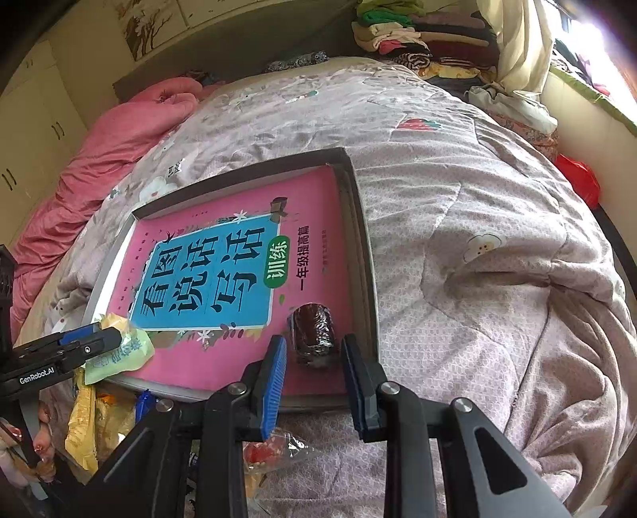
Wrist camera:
**How far from the camera would you say point [423, 160] is, in centimeters?**
about 22.8 cm

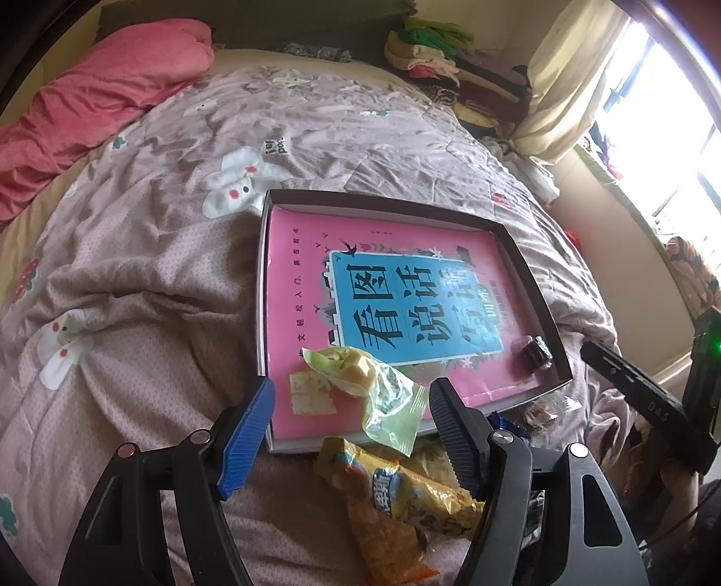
**How far from the camera would you say point [373, 531] is, in centimeters?**
about 13.0 cm

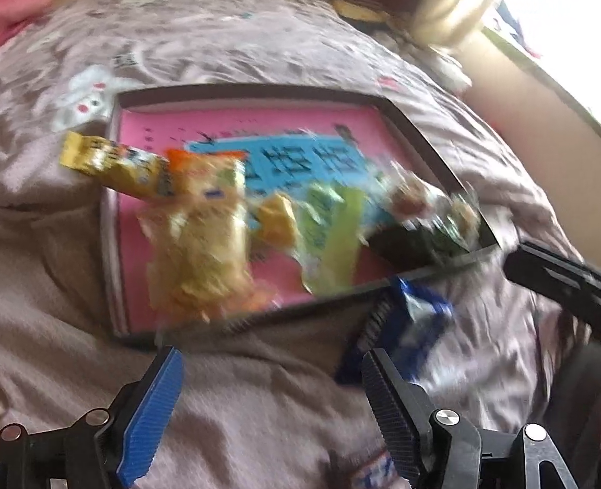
**How far from the camera would you say point [420, 427] is, in centimeters?**
about 6.9 cm

